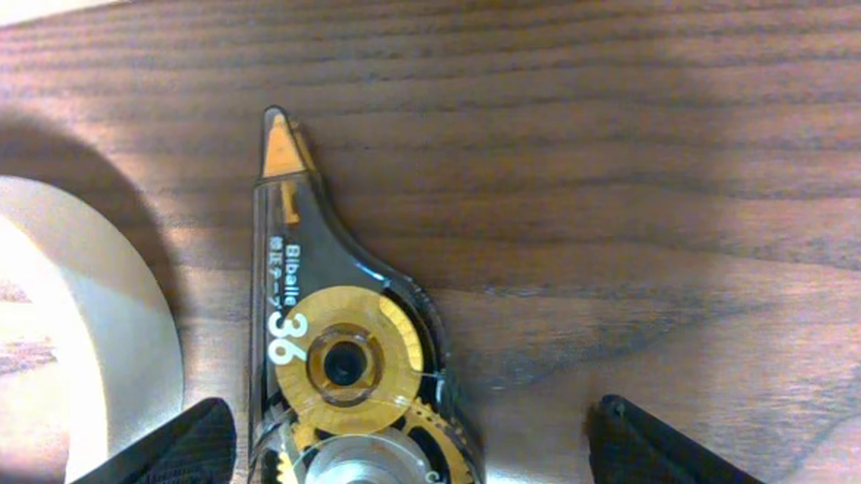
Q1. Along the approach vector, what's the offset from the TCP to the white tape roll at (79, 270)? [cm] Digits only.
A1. 0.6

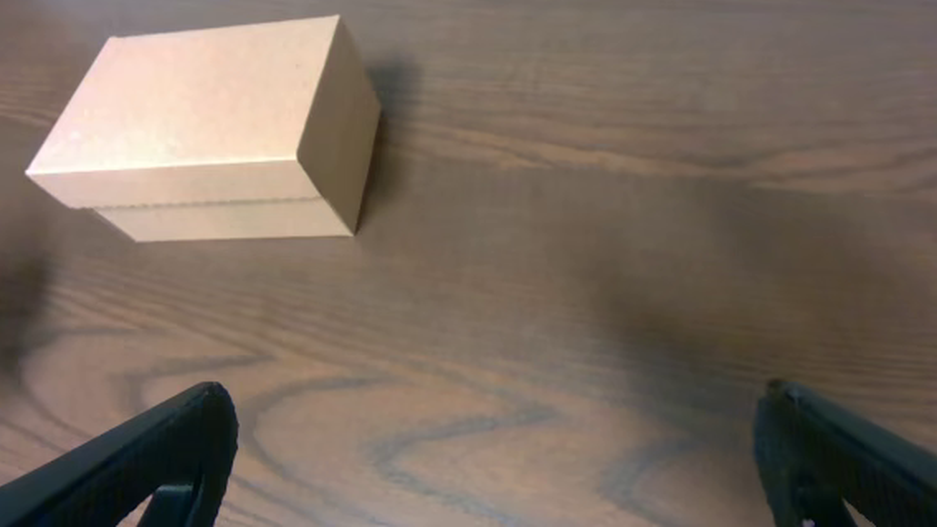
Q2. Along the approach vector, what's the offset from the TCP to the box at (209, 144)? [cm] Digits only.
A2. 25.2

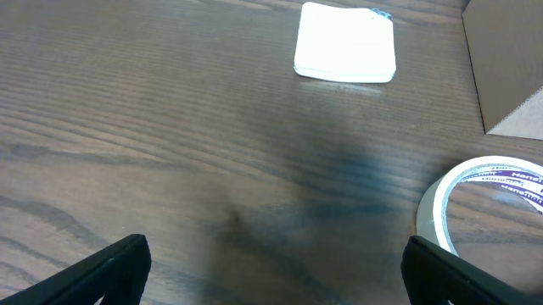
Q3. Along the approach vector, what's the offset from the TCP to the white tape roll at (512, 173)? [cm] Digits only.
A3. 7.2

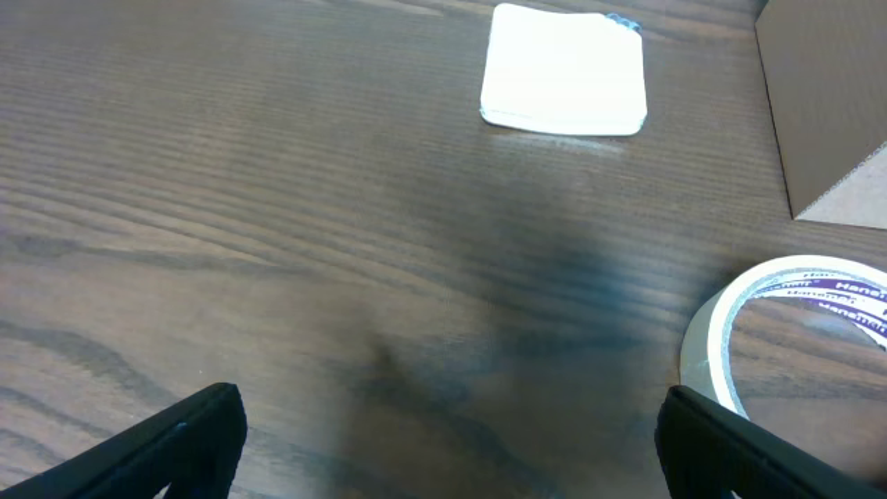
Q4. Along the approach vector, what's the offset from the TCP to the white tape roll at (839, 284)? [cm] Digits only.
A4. 7.2

